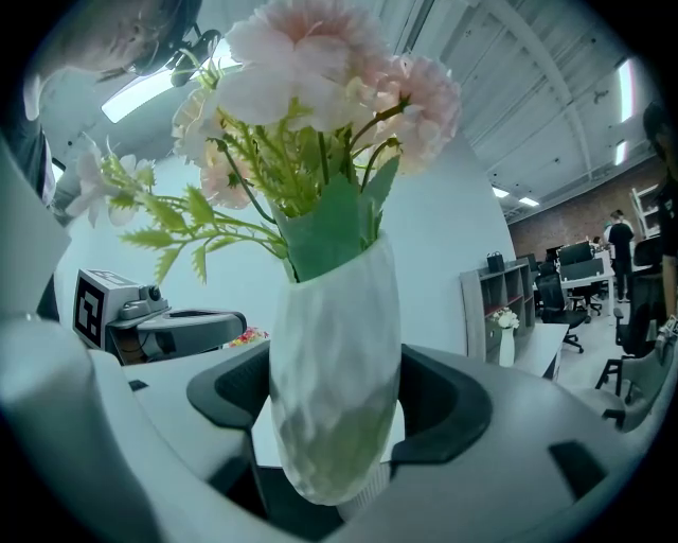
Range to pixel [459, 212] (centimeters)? 96.7
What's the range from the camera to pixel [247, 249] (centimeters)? 71.8
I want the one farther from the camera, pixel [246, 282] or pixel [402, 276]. pixel [402, 276]
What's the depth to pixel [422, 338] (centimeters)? 77.3
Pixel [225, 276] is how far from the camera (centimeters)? 68.3
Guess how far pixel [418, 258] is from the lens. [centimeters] 84.7
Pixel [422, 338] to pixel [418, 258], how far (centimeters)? 44.6
